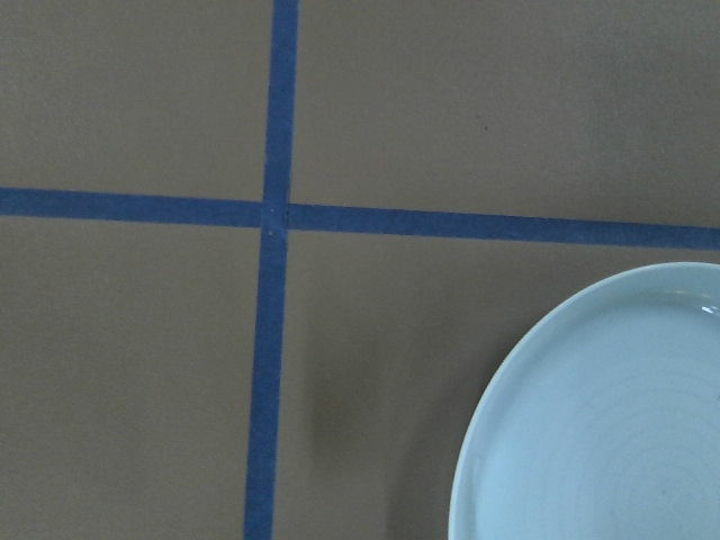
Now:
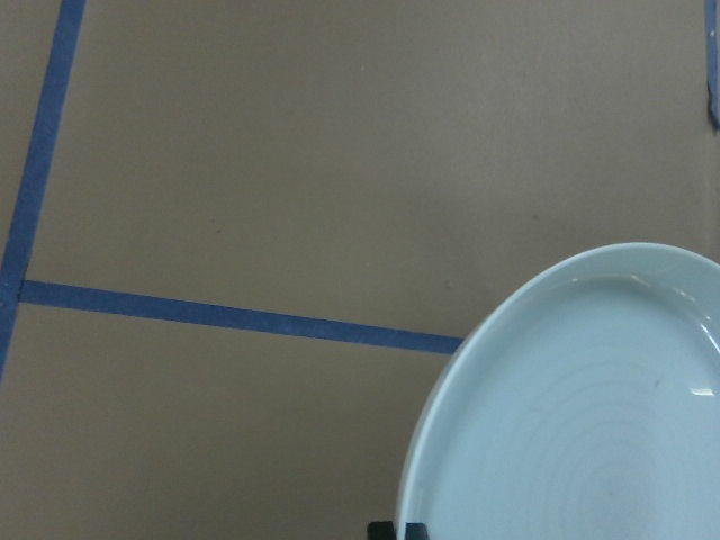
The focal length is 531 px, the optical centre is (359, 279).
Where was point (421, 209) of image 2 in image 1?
out of view
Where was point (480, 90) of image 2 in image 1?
out of view
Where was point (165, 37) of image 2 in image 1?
out of view
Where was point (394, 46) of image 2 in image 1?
out of view
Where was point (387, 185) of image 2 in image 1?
out of view
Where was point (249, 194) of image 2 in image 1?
[585, 86]
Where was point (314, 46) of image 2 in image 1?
out of view
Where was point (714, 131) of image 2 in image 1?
out of view
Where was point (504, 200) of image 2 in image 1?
out of view
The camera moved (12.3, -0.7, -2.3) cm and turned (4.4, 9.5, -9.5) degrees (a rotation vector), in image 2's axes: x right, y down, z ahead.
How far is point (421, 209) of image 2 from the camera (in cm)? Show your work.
Match in image 1: out of view, so can't triangulate
Depth ≈ 29.4 cm
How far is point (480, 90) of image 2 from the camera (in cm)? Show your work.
Match in image 1: out of view, so can't triangulate
Depth ≈ 31.8 cm
